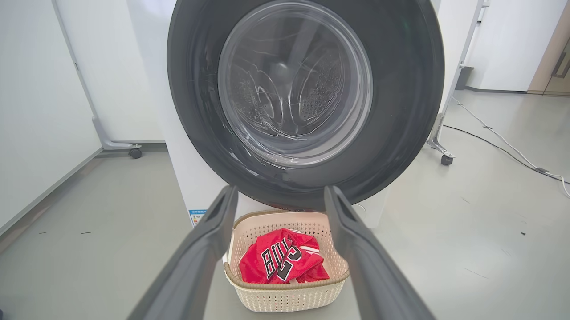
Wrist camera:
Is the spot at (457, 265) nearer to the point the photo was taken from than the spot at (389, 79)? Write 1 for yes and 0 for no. 0
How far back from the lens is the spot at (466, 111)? About 1.872 m.
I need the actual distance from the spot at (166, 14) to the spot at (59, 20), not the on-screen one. About 0.872 m.
